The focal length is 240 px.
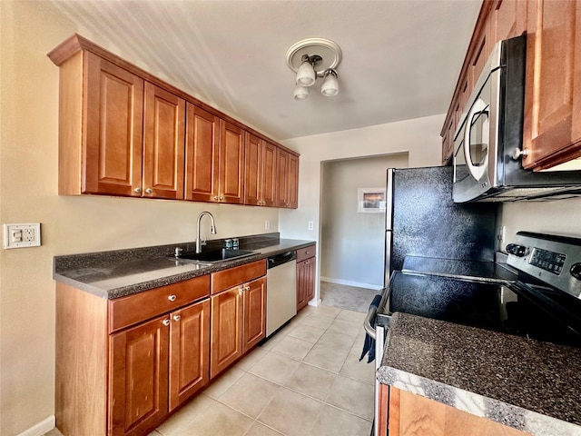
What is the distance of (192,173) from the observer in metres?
1.82

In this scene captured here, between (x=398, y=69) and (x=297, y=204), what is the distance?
198cm

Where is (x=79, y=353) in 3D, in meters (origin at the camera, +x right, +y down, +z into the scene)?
(-1.10, 0.71, 1.25)

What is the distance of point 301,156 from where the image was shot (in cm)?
342

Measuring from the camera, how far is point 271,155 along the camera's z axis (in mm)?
2805

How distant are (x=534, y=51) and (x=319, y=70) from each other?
57.9 inches

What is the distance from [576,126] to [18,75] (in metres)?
2.21

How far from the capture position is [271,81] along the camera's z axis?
2.00 meters

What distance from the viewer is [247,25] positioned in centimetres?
142

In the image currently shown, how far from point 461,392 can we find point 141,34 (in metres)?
2.25

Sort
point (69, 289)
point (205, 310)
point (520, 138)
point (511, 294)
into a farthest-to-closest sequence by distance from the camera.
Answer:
1. point (205, 310)
2. point (69, 289)
3. point (511, 294)
4. point (520, 138)

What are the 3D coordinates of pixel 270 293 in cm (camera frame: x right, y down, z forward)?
(-19, 73, 231)

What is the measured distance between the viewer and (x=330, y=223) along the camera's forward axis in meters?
4.44

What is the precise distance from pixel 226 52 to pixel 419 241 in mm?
1966

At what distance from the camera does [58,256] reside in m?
1.40

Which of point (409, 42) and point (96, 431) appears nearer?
point (96, 431)

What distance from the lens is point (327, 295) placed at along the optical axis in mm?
3707

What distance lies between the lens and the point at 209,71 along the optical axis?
1.89 m

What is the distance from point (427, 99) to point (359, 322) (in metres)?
2.45

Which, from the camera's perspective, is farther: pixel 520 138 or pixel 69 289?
pixel 69 289

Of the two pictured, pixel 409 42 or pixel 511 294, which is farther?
pixel 409 42

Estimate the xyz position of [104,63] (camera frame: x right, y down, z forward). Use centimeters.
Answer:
(-101, -85, 130)

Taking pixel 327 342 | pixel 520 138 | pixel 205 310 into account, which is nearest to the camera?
pixel 520 138
